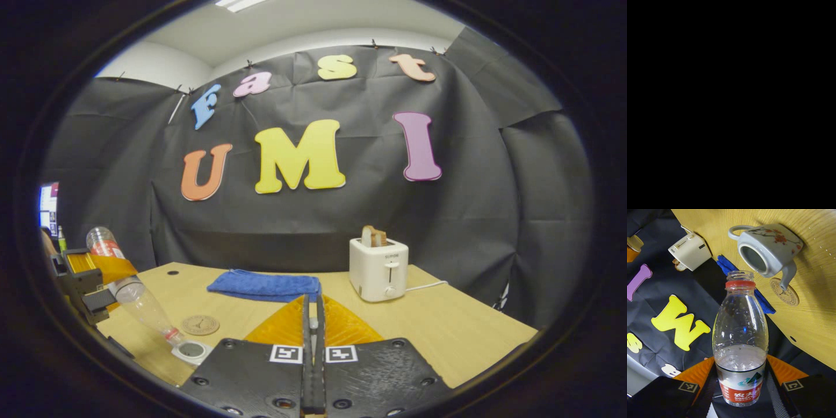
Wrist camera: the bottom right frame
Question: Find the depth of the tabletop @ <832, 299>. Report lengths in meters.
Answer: ~0.093 m

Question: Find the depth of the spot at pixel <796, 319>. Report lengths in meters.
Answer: ~0.243 m

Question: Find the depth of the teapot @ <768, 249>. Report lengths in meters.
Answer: ~0.063 m

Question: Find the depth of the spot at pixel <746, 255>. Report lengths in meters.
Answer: ~0.095 m

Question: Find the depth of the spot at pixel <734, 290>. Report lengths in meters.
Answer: ~0.094 m

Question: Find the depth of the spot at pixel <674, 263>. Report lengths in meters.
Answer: ~0.425 m

